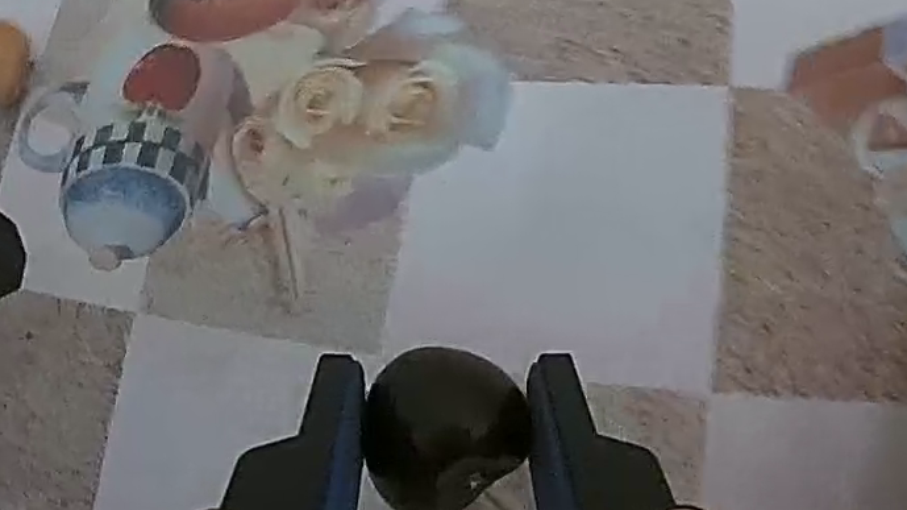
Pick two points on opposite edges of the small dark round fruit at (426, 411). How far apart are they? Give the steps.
Real size: about 2.5 cm
Opposite edges: (389, 364), (489, 490)
Size in pixels = sqrt((489 - 389)^2 + (490 - 364)^2) = 161 px
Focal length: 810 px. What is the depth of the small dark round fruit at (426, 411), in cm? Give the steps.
Distance from the camera = focal length * real size / size in pixels = 810 * 2.5 / 161 = 12.6 cm
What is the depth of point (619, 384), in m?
0.147
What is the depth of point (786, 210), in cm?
14.7
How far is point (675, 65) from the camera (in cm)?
16.4
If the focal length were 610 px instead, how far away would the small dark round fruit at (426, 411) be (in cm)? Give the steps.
Distance from the camera = focal length * real size / size in pixels = 610 * 2.5 / 161 = 9.5 cm
